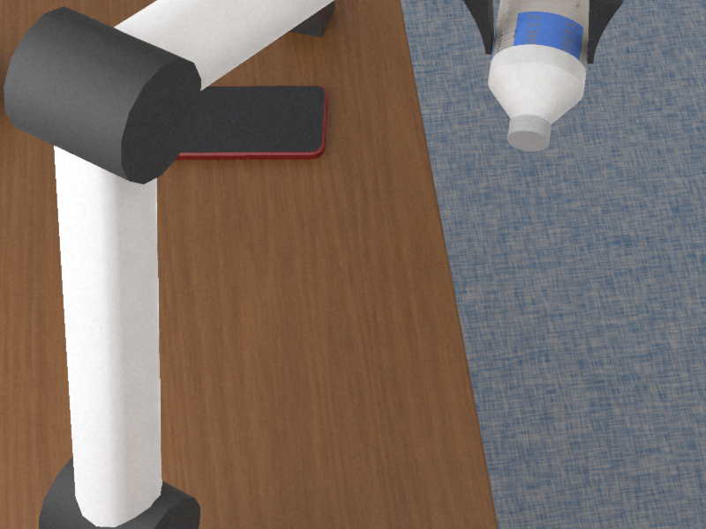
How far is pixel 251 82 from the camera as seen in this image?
1.595m

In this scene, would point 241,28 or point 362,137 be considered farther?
point 362,137

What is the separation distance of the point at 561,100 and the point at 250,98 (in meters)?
0.272

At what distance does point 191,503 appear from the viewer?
1151 mm

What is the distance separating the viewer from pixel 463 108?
8.518 ft

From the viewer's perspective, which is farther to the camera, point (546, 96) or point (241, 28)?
point (546, 96)

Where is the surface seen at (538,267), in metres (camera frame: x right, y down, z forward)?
(0.225, 0.004, 2.423)

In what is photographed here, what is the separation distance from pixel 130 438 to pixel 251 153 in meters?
0.491

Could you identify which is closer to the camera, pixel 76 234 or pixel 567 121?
pixel 76 234

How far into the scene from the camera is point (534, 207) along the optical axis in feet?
8.148

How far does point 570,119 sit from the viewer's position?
2.575m

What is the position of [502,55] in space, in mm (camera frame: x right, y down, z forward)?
(107, -149, 1433)

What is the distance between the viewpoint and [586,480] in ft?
7.307

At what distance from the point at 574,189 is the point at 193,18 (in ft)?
5.150

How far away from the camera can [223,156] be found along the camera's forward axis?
1.539m

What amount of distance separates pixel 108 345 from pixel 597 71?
5.523 feet

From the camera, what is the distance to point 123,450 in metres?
1.086
